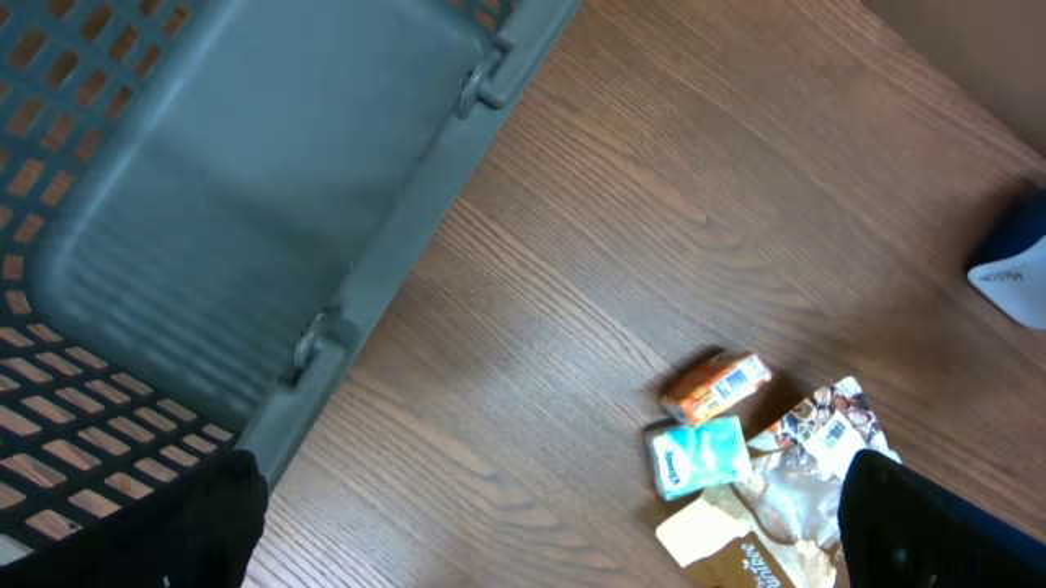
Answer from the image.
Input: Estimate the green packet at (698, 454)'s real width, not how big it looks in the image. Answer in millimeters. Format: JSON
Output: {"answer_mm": 48}
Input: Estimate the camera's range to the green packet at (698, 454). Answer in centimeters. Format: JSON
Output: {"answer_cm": 42.5}
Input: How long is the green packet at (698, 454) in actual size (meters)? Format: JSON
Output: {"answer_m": 0.077}
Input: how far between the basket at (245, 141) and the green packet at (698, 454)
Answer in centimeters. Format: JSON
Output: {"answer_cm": 43.3}
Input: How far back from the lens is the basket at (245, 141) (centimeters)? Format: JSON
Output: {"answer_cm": 40.7}
